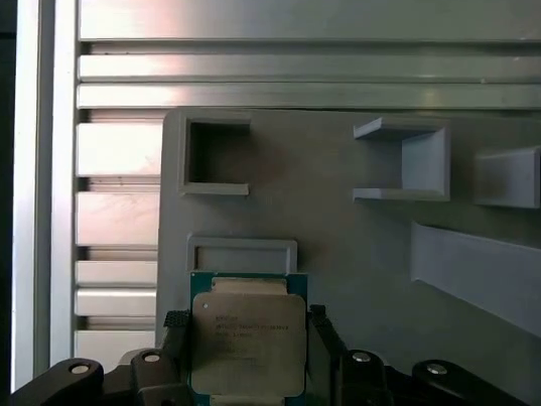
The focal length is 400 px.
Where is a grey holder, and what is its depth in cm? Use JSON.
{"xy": [357, 226], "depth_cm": 22.2}
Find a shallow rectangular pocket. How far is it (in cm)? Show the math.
Pixel: (243, 256)
Edge pixels: (187, 253), (296, 257)
Size in the image = √((296 - 187)² + (257 - 253)²) = 109 px
Real size ≈ 5.7 cm
Distance from the camera = focal length · real size / size in the image = 400 · 5.7 / 109 = 20.9 cm
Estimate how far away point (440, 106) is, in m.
0.231
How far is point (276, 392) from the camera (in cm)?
14.7
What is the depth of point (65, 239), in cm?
23.1
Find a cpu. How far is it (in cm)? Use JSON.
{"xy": [248, 340], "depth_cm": 14.9}
